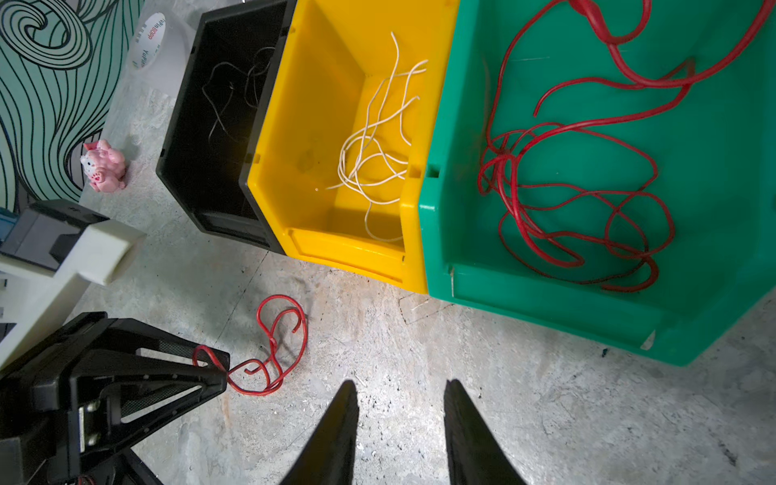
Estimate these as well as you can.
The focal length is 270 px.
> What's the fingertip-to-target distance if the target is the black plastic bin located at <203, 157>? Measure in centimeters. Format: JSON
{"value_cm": 25.9}
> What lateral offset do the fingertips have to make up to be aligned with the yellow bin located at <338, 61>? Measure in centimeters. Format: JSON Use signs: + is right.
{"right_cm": -4.5}
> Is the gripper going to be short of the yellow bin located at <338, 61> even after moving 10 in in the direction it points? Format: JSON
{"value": false}
